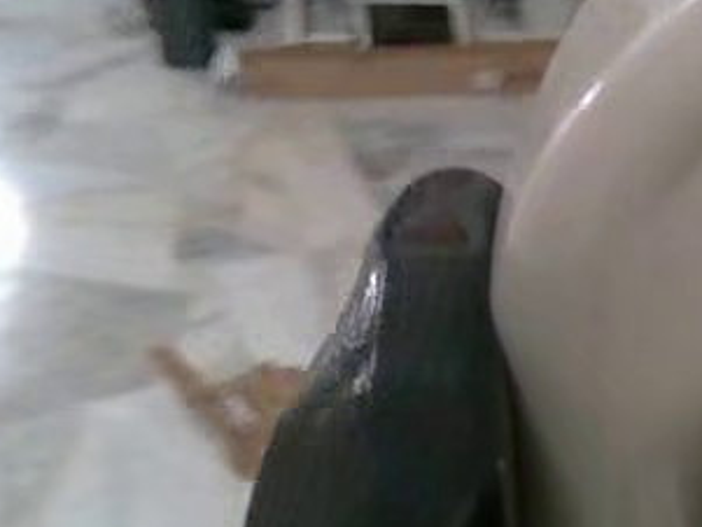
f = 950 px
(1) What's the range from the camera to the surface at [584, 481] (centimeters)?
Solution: 6.9 centimeters.
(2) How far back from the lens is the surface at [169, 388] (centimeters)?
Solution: 118.0 centimeters, roughly.
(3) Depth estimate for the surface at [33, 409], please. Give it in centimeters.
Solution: Close to 115.4 centimeters.
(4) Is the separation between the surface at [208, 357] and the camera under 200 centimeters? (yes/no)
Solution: Yes.
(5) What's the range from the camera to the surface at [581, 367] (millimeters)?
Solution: It's 63 millimeters away.
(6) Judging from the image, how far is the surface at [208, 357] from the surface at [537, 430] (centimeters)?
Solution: Around 116.9 centimeters, point to point.
